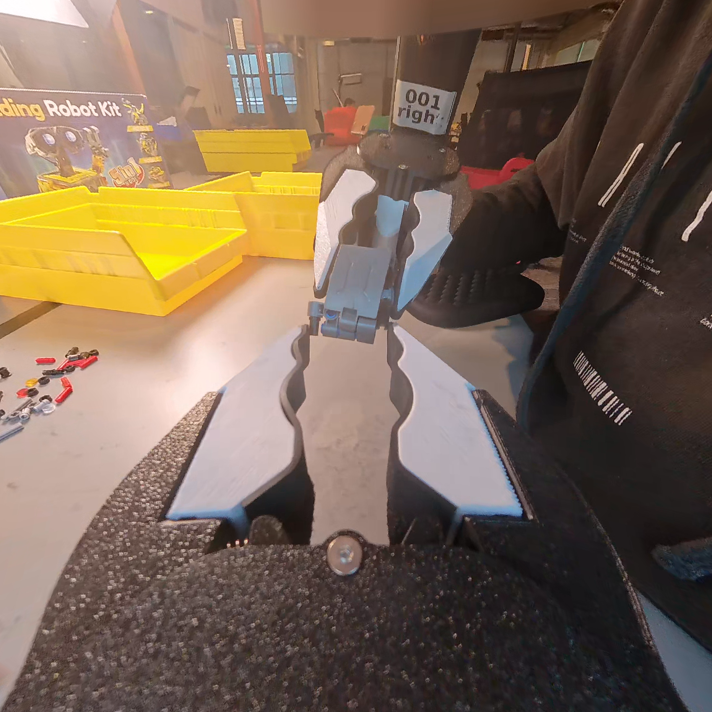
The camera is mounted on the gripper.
i need the depth for the printed kit box @ (75,139)
Measure in centimetres.
48.7 centimetres

Compute the depth of the surface at (263,666) in camera coordinates. Measure in centimetres.
4.0 centimetres

What's the distance from my viewpoint to the grey block @ (355,288) in centimetres?
14.2 centimetres

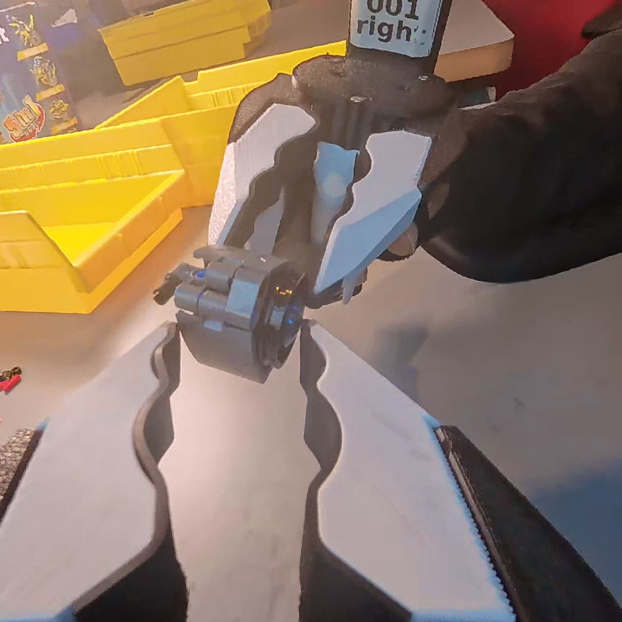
i need the depth for the surface at (55,484)
Measure in centimetres.
7.4 centimetres

Compute the depth of the surface at (517,303) in camera coordinates. Measure in centimetres.
33.9 centimetres

What's the distance from my viewpoint to the surface at (373,424) in centimetres?
9.5 centimetres

